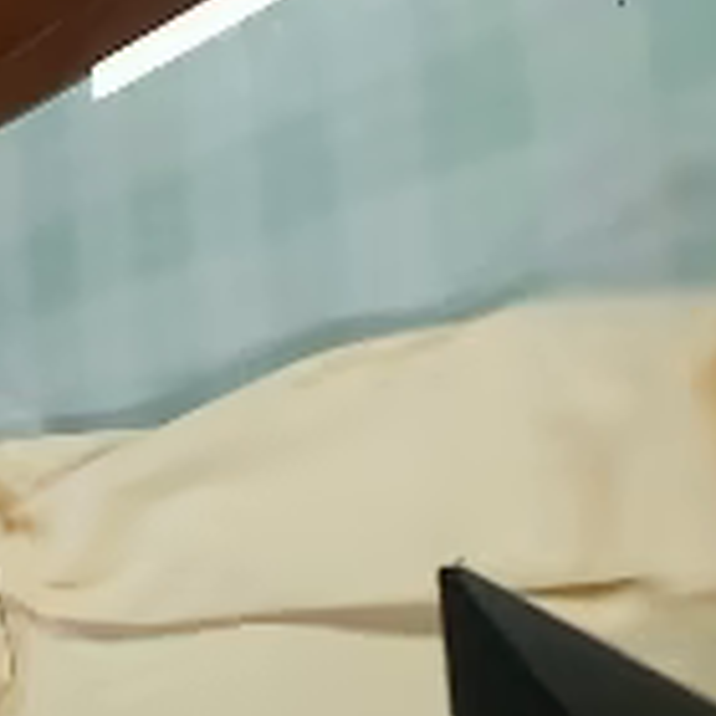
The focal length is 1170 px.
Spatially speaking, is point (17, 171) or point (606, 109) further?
point (17, 171)

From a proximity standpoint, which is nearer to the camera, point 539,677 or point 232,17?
point 539,677

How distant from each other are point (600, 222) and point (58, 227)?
0.886 ft

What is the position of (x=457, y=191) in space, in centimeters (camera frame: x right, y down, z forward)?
(3.1, -5.2, 37.7)

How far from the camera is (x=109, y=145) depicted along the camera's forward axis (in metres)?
0.497

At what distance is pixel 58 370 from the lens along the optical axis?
0.515 metres

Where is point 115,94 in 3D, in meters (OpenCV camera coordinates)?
(-0.104, -0.113, 0.495)

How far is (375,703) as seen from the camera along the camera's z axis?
0.396 meters

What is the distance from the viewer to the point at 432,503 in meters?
0.379

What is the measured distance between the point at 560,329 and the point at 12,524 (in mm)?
287

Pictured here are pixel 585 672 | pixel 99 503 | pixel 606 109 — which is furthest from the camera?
pixel 99 503

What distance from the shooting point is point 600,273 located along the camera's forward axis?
1.130 feet

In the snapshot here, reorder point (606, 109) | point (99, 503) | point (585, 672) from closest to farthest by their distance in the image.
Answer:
point (585, 672) → point (606, 109) → point (99, 503)

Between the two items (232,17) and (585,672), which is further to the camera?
(232,17)

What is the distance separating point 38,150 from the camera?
53.3cm

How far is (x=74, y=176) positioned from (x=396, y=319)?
19.7 cm

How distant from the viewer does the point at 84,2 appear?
50.9cm

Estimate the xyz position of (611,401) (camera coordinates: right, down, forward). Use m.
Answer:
(0.070, 0.012, 0.341)

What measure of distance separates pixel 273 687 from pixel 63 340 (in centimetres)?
18.4

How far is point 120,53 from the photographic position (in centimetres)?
49.4

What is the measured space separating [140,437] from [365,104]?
162 mm

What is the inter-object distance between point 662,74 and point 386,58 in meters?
0.100

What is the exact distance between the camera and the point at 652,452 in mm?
333
